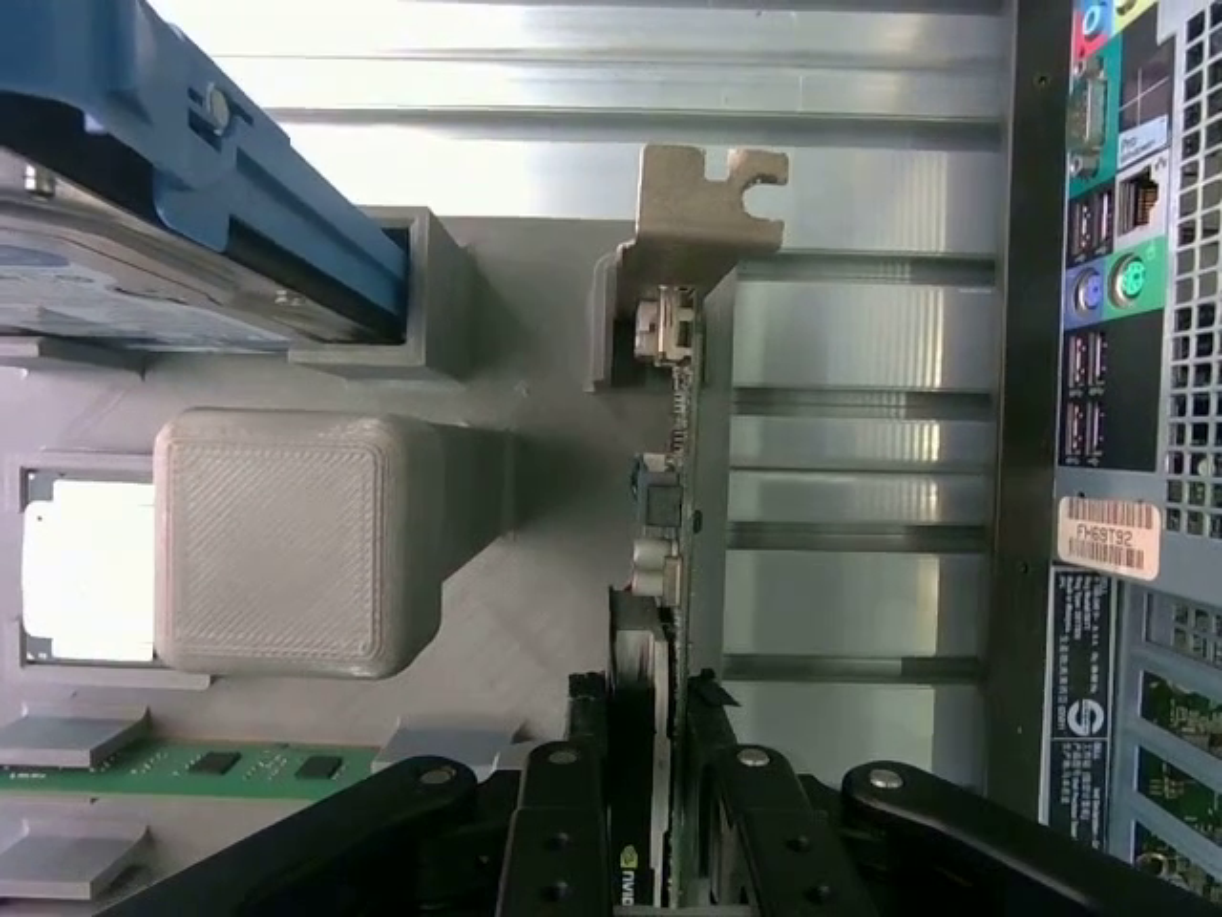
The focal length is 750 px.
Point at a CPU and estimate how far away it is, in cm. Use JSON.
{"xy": [86, 575], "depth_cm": 20.2}
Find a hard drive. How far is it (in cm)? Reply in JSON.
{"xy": [115, 287], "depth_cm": 11.9}
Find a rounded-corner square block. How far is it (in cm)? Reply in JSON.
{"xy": [287, 545], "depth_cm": 7.6}
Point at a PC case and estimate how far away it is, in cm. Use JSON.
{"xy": [1032, 383], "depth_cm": 20.1}
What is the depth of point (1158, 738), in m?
0.189
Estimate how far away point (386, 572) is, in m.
0.077
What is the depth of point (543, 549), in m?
0.217
